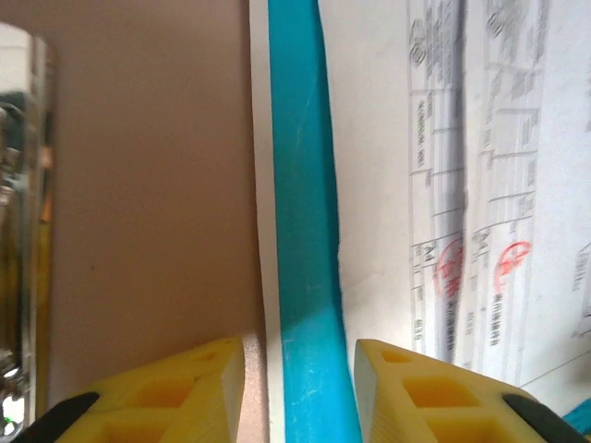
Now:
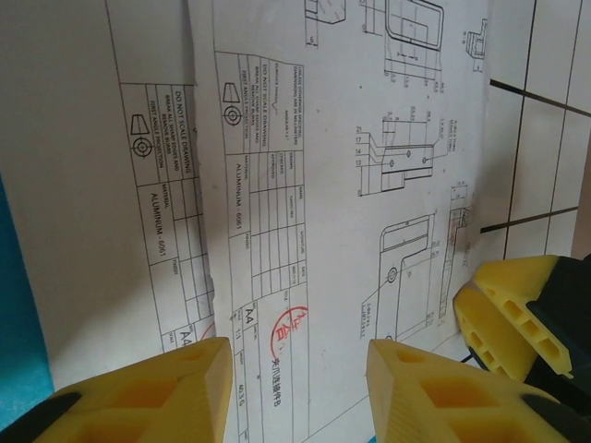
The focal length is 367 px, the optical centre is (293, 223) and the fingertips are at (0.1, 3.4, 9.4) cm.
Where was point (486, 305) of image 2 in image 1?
out of view
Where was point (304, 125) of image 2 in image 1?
[546, 43]
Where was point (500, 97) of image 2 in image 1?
out of view
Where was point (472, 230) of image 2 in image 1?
out of view
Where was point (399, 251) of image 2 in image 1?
out of view
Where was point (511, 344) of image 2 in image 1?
out of view
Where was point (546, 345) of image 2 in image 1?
out of view
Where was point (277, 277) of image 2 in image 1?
[508, 206]
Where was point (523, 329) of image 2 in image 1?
out of view
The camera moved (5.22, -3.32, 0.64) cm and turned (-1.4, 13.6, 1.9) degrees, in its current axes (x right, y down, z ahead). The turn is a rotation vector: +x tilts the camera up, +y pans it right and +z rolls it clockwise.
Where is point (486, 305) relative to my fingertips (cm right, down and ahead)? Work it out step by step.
Same point in image 1: out of view, so can't triangulate
Depth by eye ≈ 23.8 cm
Right of the camera = (x − centre x) × depth ÷ focal length = (486 − 293) × 23.8 ÷ 367 = 12.5 cm
Down from the camera = (y − centre y) × depth ÷ focal length = (305 − 223) × 23.8 ÷ 367 = 5.3 cm
From the fingertips = (right, down, depth) − fingertips = (12.5, 5.3, 23.8) − (0.1, 3.4, 9.4) = (12.4, 1.9, 14.4) cm
Between the fingers? no
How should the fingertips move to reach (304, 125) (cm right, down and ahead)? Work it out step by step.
Same point in image 1: (546, 43)
Lens distortion: small
Without the rotation = (546, 43) rotated by (1.4, -13.6, -1.9) degrees = (431, 48)
Disparity in x = 431 − 304 = 127 px
Pixels from centre = 431 − 293 = 138 px
Depth = (focal length × move right − pixels from centre × move ahead) ÷ disparity = (367 × 5.22 − 138 × 0.64) ÷ 127 = (1915.74 − 88.32) ÷ 127 = 1827.42 ÷ 127 = 14.4 cm
Right of the camera = (x − centre x) × depth ÷ focal length = (304 − 293) × 14.4 ÷ 367 = 0.4 cm
Down from the camera = (y − centre y) × depth ÷ focal length = (125 − 223) × 14.4 ÷ 367 = -3.8 cm
From the fingertips = (right, down, depth) − fingertips = (0.4, -3.8, 14.4) − (0.1, 3.4, 9.4) = (0.3, -7.2, 5.0) cm
Between the fingers? no
